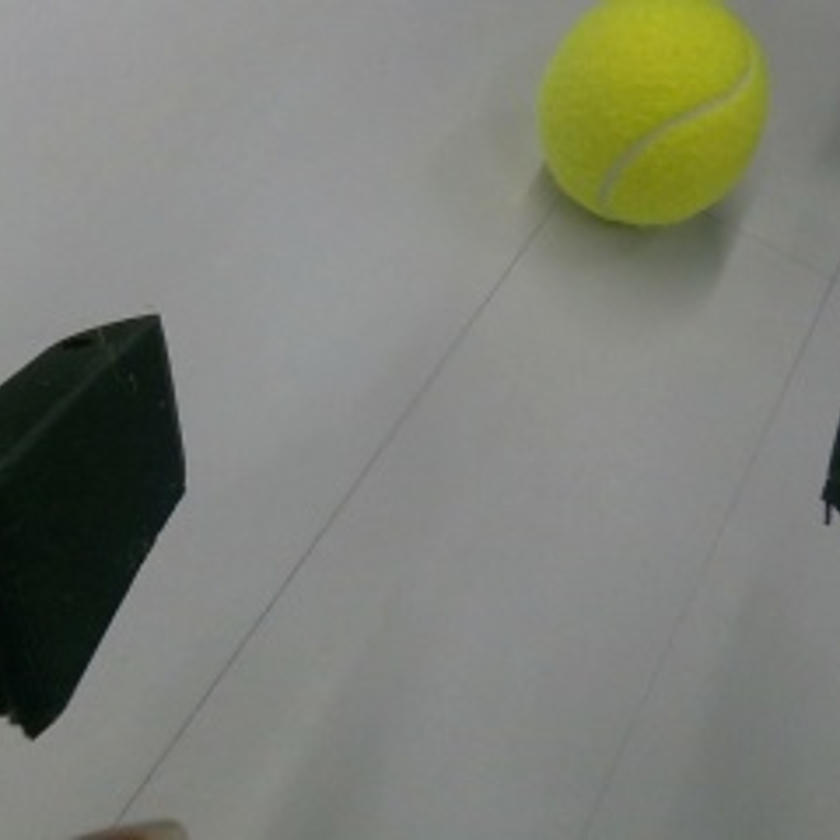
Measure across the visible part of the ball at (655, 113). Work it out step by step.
Actual span ~ 6.3 cm
Edge pixels: (537, 113), (764, 113)
Span in pixels = 764 - 537 = 227 px
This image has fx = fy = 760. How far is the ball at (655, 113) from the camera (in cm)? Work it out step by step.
Distance from the camera = focal length * actual span / span in pixels = 760 * 6.3 / 227 = 21.1 cm
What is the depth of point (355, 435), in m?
0.21
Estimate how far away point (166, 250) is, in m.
0.23
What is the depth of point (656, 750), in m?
0.18
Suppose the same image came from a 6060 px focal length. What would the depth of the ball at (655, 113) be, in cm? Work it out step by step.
Distance from the camera = focal length * actual span / span in pixels = 6060 * 6.3 / 227 = 168.2 cm
